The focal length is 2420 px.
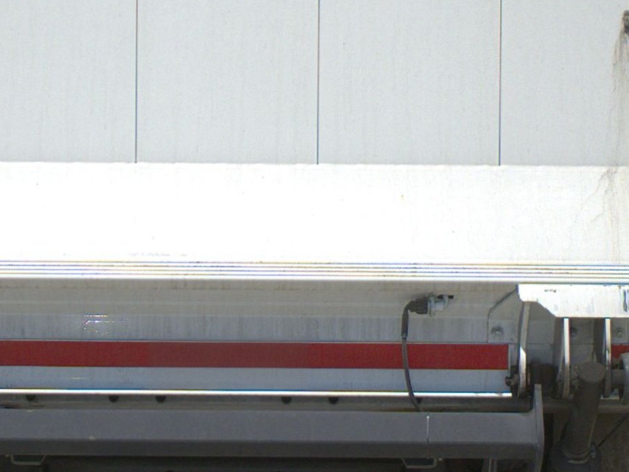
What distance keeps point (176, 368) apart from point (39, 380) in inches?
10.6

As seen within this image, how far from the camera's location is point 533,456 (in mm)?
6284

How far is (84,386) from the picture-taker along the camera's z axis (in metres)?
4.63

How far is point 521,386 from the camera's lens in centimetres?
473

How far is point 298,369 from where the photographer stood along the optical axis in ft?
16.0

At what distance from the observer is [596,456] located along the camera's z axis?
5.83m

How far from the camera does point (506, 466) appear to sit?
6.94 metres

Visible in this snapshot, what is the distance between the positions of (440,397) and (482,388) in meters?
0.08

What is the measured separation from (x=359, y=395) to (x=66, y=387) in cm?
56

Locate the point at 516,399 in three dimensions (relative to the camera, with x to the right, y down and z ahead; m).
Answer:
(0.39, 0.32, 4.74)

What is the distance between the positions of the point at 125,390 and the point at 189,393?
0.68ft

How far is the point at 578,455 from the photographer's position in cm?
585

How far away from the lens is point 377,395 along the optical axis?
464 cm

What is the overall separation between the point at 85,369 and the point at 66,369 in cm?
4

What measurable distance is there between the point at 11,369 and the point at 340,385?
2.07 feet

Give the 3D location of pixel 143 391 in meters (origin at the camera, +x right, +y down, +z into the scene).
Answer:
(-0.33, 0.30, 4.68)

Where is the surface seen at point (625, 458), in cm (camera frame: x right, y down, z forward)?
(65, 46, 508)

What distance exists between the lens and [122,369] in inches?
182
